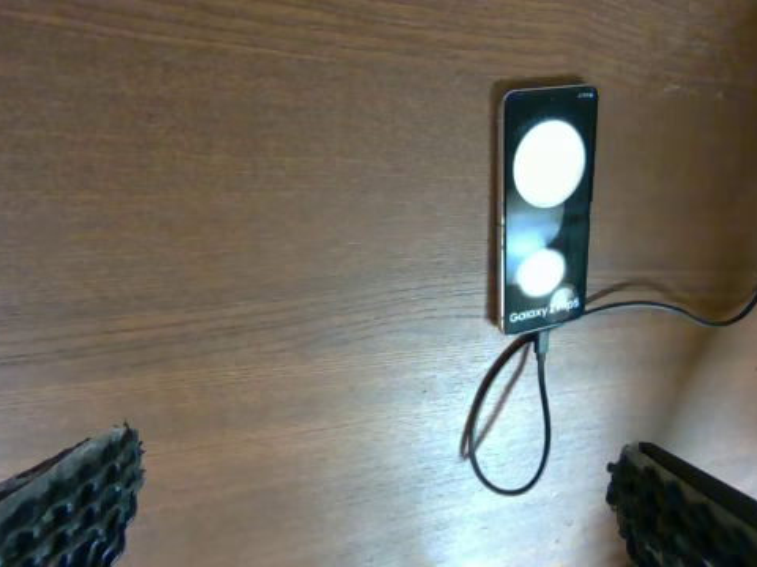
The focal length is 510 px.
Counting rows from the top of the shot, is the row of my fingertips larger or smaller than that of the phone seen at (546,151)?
Larger.

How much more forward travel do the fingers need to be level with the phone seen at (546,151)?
261 millimetres.

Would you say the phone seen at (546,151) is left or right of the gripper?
Right.

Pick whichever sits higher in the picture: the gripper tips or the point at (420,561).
The gripper tips.

